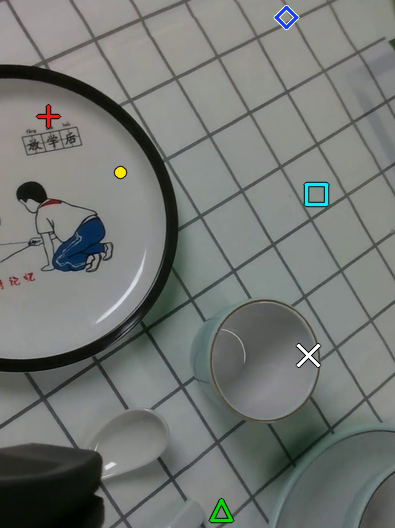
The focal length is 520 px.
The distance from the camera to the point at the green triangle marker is 36.2 centimetres.
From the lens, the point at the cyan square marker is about 42.1 centimetres away.
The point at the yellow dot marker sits 35.8 centimetres from the camera.
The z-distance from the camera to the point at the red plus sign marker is 34.7 centimetres.
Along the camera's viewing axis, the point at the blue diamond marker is 43.3 centimetres out.
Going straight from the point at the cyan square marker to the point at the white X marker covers 15.1 centimetres.
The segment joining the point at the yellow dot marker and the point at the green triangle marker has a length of 24.9 centimetres.
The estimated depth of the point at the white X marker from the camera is 32.5 centimetres.
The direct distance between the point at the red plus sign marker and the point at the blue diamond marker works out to 21.8 centimetres.
